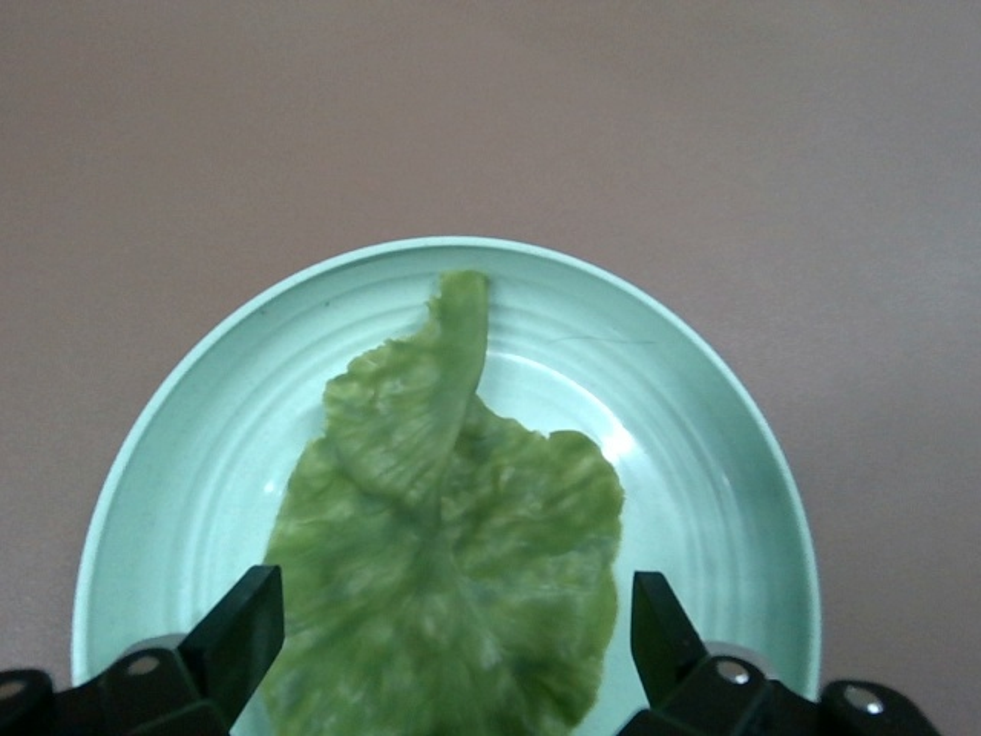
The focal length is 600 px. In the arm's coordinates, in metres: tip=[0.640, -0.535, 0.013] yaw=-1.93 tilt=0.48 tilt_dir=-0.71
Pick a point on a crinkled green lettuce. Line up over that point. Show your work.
Crinkled green lettuce: pixel (445, 543)
Where the gripper would land: (457, 599)
Gap right in the image ~ -0.003 m
Gap up in the image ~ 0.015 m
Image right, in the arm's axes = (cos(yaw), sin(yaw)) = (cos(-1.93), sin(-1.93)) = (-0.352, -0.936)
Image up, in the arm's axes = (-sin(yaw), cos(yaw)) = (0.936, -0.352)
Move = gap right * image right + gap up * image up = -0.003 * (-0.352, -0.936) + 0.015 * (0.936, -0.352) = (0.015, -0.002) m
Target = tip + move = (0.640, -0.535) + (0.015, -0.002) = (0.655, -0.537) m
Distance to move = sqrt(0.015**2 + (-0.002)**2) = 0.015 m
Lined up already (within 0.02 m)? 0.015 < 0.02, so yes
